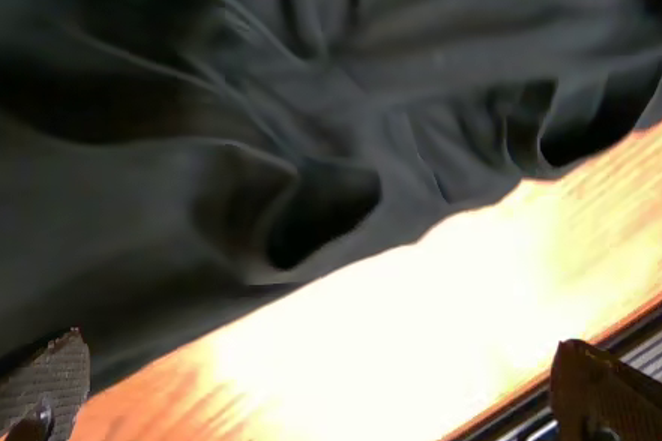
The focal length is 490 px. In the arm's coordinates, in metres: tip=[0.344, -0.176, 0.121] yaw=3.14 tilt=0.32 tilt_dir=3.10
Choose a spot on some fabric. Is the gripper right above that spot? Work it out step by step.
Fabric: pixel (179, 104)
Where the gripper would land: (232, 146)
Gap right in the image ≈ -0.017 m
Gap up in the image ≈ 0.019 m
Image right, in the arm's axes = (cos(yaw), sin(yaw)) = (cos(3.14), sin(3.14)) = (-1.000, 0.002)
Image up, in the arm's axes = (-sin(yaw), cos(yaw)) = (-0.002, -1.000)
Move = gap right × image right + gap up × image up = -0.017 × (-1.000, 0.002) + 0.019 × (-0.002, -1.000) = (0.017, -0.019) m
New position = tip + move = (0.344, -0.176) + (0.017, -0.019) = (0.361, -0.195) m
Length of the move = √(0.017² + (-0.019)²) = 0.025 m
Lined up (within 0.02 m)? 0.025 ≥ 0.02, so no
